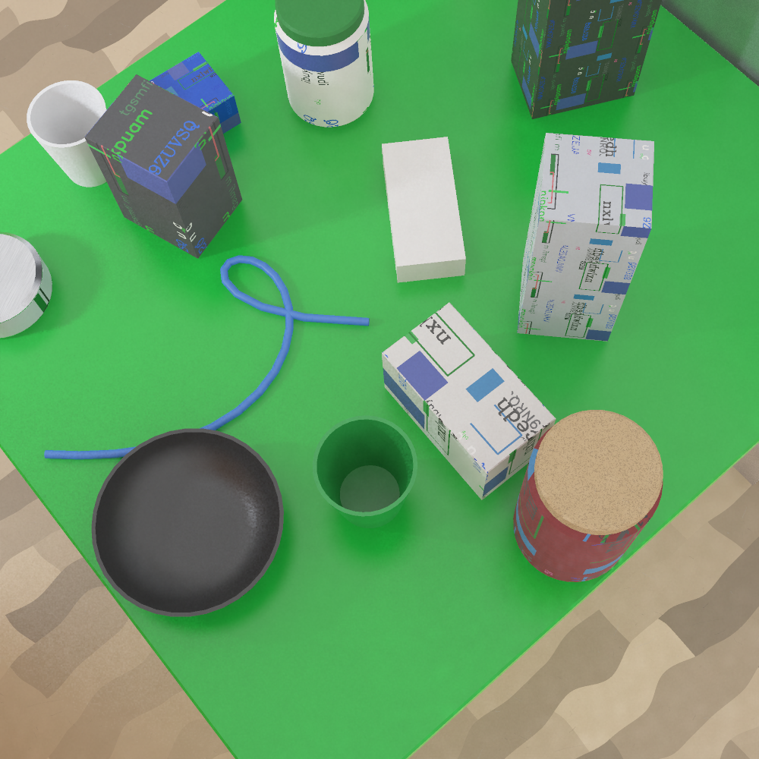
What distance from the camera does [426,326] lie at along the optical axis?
83.6 centimetres

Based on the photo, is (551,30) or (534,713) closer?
(551,30)

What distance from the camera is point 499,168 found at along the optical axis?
96.7 cm

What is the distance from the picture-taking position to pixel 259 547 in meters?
0.84

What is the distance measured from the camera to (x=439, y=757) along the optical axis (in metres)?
1.43

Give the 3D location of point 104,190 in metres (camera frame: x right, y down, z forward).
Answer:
(-0.240, -0.164, 0.973)

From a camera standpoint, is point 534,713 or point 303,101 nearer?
point 303,101

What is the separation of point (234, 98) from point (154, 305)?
212 millimetres

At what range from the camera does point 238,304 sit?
36.56 inches

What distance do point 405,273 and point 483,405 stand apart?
15.9cm

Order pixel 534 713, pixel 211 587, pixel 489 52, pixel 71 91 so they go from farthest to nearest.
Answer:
1. pixel 534 713
2. pixel 489 52
3. pixel 71 91
4. pixel 211 587

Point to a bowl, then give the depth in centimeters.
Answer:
[187,522], 85.8 centimeters

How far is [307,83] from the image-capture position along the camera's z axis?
0.93 metres

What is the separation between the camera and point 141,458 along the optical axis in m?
0.85

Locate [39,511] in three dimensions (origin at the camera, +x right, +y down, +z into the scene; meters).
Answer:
(-0.477, 0.185, 1.568)

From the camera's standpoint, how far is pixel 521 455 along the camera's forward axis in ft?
2.72

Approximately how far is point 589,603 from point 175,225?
852 mm

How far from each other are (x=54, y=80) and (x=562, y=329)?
124.6 centimetres
